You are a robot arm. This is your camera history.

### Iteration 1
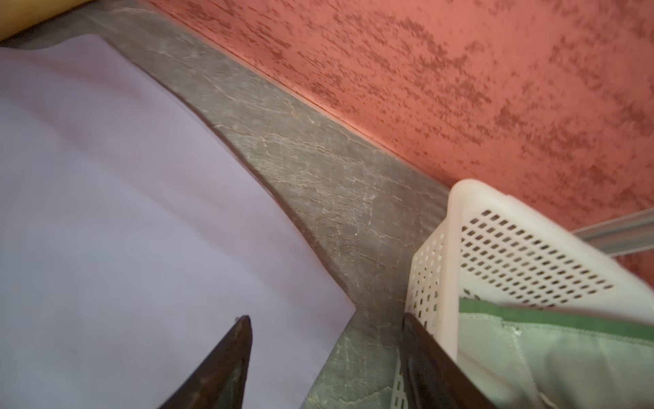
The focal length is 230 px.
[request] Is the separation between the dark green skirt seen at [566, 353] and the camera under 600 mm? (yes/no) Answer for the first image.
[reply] yes
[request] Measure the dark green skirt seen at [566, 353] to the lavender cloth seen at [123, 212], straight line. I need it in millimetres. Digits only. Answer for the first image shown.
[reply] 462

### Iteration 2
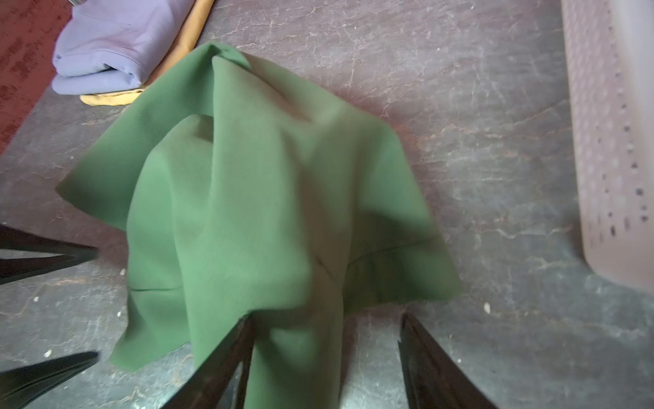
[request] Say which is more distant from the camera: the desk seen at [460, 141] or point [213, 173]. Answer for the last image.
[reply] desk seen at [460, 141]
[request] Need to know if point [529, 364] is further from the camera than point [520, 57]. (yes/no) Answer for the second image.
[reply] no
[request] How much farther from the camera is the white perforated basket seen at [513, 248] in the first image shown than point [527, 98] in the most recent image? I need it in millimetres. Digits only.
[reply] 39
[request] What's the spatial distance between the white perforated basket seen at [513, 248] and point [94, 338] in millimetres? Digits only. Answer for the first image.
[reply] 378
